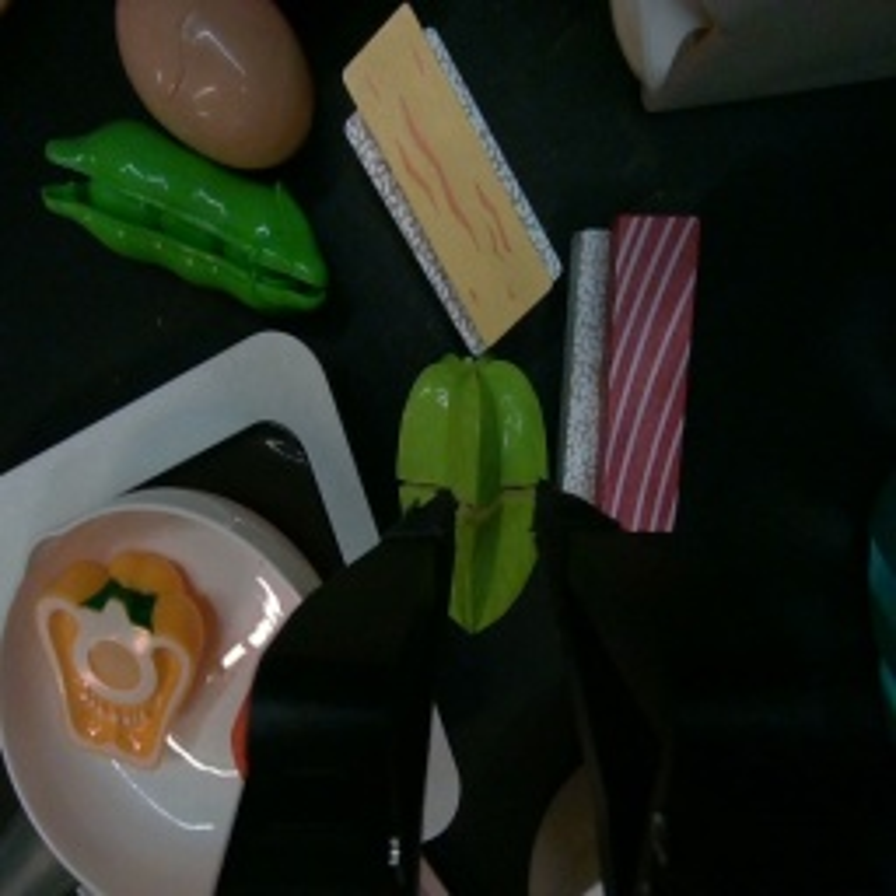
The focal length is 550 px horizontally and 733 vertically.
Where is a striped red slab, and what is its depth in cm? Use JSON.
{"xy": [635, 372], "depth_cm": 17.6}
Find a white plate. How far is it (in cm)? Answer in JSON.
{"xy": [236, 593], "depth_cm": 18.2}
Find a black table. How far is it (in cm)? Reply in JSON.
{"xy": [789, 281], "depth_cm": 19.4}
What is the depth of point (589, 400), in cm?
18.8
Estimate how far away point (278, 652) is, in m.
0.076
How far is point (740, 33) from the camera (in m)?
0.129
